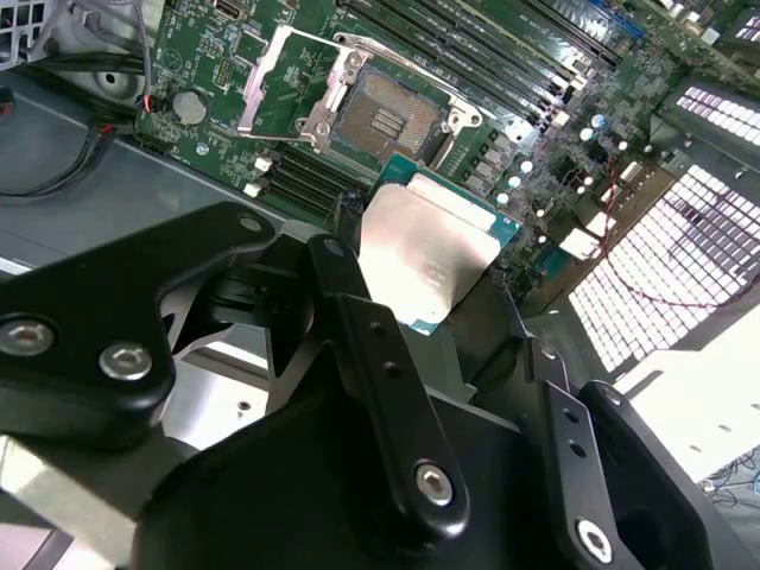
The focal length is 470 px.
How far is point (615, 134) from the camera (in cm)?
30.0
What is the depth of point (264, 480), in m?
0.060
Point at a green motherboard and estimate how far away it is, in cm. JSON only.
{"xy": [289, 100], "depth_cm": 29.1}
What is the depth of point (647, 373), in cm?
23.6
